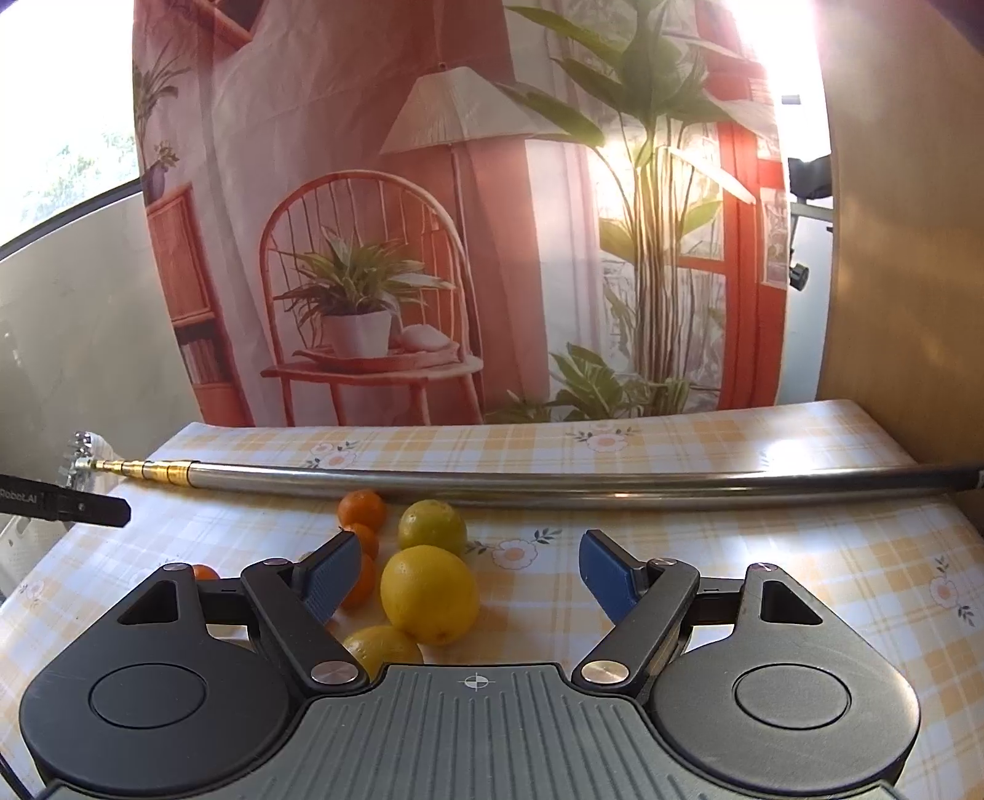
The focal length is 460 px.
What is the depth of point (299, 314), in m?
0.81
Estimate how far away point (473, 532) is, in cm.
33.9
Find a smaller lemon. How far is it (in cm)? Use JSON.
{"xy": [382, 647], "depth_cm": 20.9}
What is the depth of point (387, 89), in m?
0.56
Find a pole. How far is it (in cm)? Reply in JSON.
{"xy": [553, 484], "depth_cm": 33.6}
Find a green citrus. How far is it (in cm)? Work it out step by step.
Pixel: (432, 527)
Edge pixels: (399, 522), (466, 530)
Apparent size = sqrt((466 - 399)**2 + (530 - 522)**2) = 67 px
Real size ~ 4.6 cm
Depth = focal length * real size / apparent size = 460 * 4.6 / 67 = 31.6 cm
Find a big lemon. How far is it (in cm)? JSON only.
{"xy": [430, 594], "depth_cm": 23.2}
